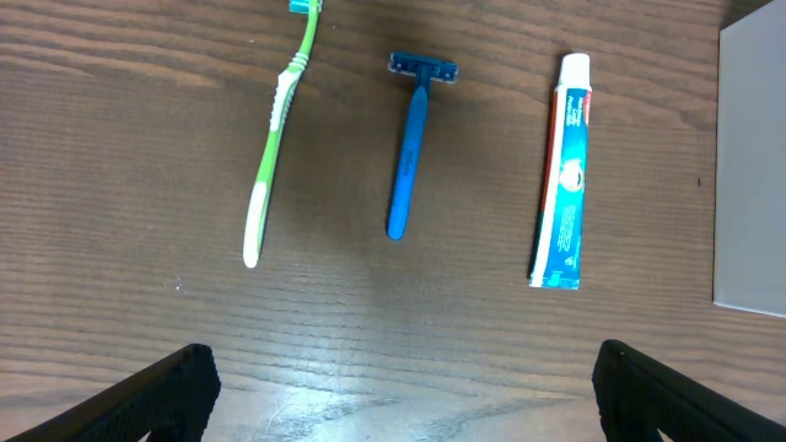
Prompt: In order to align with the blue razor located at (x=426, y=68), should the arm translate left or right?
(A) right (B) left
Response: (A)

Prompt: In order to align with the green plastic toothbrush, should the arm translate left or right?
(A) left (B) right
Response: (A)

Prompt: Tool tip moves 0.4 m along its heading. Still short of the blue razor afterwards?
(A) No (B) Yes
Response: (A)

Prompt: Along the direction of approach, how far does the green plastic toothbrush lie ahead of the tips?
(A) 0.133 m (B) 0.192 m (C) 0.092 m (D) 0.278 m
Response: (A)

